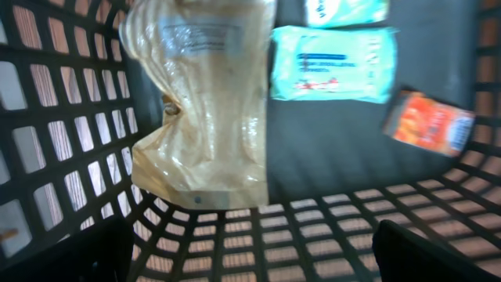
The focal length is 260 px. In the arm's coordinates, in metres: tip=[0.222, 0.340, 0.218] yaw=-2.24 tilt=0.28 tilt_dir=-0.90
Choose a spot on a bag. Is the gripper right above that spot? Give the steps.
Bag: at (197, 40)
Spot straight below the gripper: (239, 145)
Error right in the image ≈ -0.036 m
Error up in the image ≈ 0.095 m
Image right, in the arm's axes = (cos(yaw), sin(yaw)) = (cos(-2.24), sin(-2.24)) = (-0.620, -0.784)
Image up, in the arm's axes = (-sin(yaw), cos(yaw)) = (0.784, -0.620)
Move = error right · image right + error up · image up = -0.036 · (-0.620, -0.784) + 0.095 · (0.784, -0.620) = (0.097, -0.031) m
Target = tip + move = (0.222, 0.340) + (0.097, -0.031) = (0.319, 0.309) m
Distance to move = √(0.097² + (-0.031)²) = 0.102 m
Lined up (within 0.02 m)? 0.102 ≥ 0.02, so no
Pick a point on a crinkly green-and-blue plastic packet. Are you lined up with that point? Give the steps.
Crinkly green-and-blue plastic packet: at (337, 65)
Spot straight below the gripper: (239, 145)
Error right in the image ≈ 0.096 m
Error up in the image ≈ 0.080 m
Image right, in the arm's axes = (cos(yaw), sin(yaw)) = (cos(-2.24), sin(-2.24)) = (-0.620, -0.784)
Image up, in the arm's axes = (-sin(yaw), cos(yaw)) = (0.784, -0.620)
Move = error right · image right + error up · image up = 0.096 · (-0.620, -0.784) + 0.080 · (0.784, -0.620) = (0.003, -0.125) m
Target = tip + move = (0.222, 0.340) + (0.003, -0.125) = (0.225, 0.215) m
Distance to move = √(0.003² + (-0.125)²) = 0.125 m
Lined up (within 0.02 m)? 0.125 ≥ 0.02, so no
